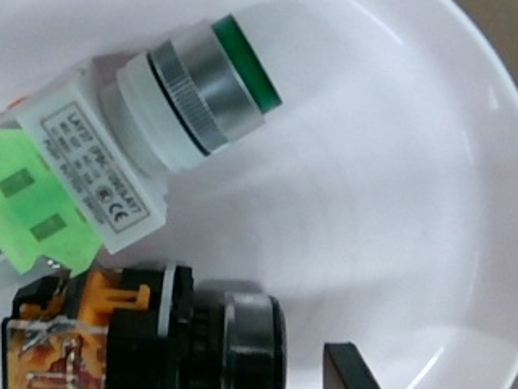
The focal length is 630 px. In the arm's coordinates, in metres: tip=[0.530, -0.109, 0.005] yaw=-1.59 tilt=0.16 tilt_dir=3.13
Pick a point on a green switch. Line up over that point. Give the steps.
Green switch: at (104, 155)
Where the gripper would land: (138, 355)
Error right in the picture ≈ -0.003 m
Error up in the picture ≈ 0.062 m
Picture right, in the arm's axes = (cos(yaw), sin(yaw)) = (cos(-1.59), sin(-1.59)) = (-0.019, -1.000)
Picture up, in the arm's axes = (-sin(yaw), cos(yaw)) = (1.000, -0.019)
Move = error right · picture right + error up · picture up = -0.003 · (-0.019, -1.000) + 0.062 · (1.000, -0.019) = (0.062, 0.002) m
Target = tip + move = (0.530, -0.109) + (0.062, 0.002) = (0.592, -0.107) m
Distance to move = √(0.062² + 0.002²) = 0.062 m
Lined up to begin with (within 0.02 m)? 0.062 ≥ 0.02, so no
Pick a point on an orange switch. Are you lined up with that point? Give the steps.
Orange switch: at (141, 352)
Where the gripper would land: (138, 355)
Error right in the picture ≈ 0.003 m
Error up in the picture ≈ 0.014 m
Picture right, in the arm's axes = (cos(yaw), sin(yaw)) = (cos(-1.59), sin(-1.59)) = (-0.019, -1.000)
Picture up, in the arm's axes = (-sin(yaw), cos(yaw)) = (1.000, -0.019)
Move = error right · picture right + error up · picture up = 0.003 · (-0.019, -1.000) + 0.014 · (1.000, -0.019) = (0.014, -0.003) m
Target = tip + move = (0.530, -0.109) + (0.014, -0.003) = (0.544, -0.112) m
Distance to move = √(0.014² + (-0.003)²) = 0.014 m
Lined up (within 0.02 m)? 0.014 < 0.02, so yes
